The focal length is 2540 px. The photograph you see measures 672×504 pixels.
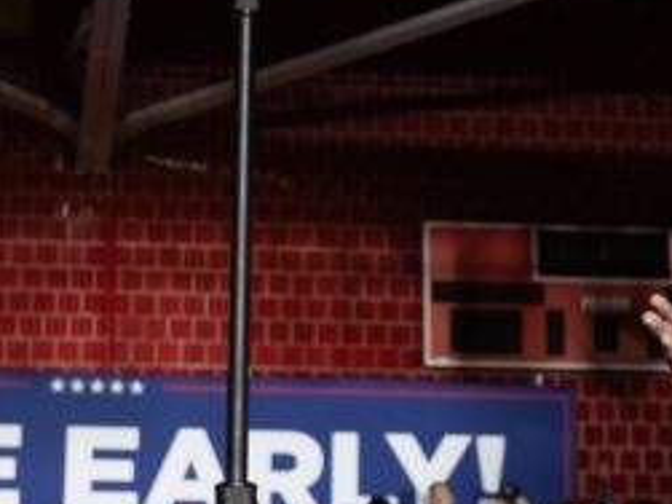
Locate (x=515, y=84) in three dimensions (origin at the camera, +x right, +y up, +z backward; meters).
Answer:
(1.03, 0.97, -14.64)

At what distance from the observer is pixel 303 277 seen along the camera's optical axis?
46.6 feet

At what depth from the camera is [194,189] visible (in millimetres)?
14274

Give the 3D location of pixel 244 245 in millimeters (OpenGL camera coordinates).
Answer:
(-171, 13, -4861)

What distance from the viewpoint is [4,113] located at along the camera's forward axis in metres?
14.3

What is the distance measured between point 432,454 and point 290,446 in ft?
2.50

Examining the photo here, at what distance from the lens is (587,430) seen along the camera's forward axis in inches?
550

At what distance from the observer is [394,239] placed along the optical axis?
14341mm

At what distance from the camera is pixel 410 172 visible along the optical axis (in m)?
14.5

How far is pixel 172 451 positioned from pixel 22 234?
155 cm

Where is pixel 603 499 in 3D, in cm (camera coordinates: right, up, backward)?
(144, -134, -1368)

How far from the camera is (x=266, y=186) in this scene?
14.4m

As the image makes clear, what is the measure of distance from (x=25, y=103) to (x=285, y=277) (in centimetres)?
181

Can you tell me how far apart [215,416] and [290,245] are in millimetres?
1222

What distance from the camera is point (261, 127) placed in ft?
47.2

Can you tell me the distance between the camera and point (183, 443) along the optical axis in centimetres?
1352
